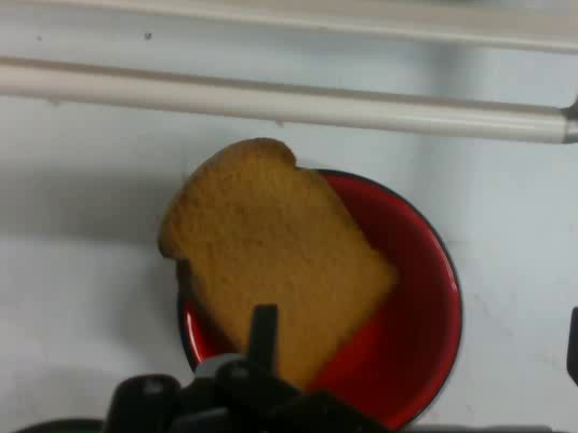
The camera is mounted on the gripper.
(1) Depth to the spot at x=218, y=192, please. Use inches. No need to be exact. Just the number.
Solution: 14
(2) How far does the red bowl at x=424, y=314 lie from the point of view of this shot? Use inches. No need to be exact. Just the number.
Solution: 15
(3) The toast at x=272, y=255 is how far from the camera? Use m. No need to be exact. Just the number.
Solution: 0.36
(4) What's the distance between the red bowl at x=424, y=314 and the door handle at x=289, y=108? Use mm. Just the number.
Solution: 145
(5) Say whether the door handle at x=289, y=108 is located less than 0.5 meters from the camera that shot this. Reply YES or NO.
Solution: YES
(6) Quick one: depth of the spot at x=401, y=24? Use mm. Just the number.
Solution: 324
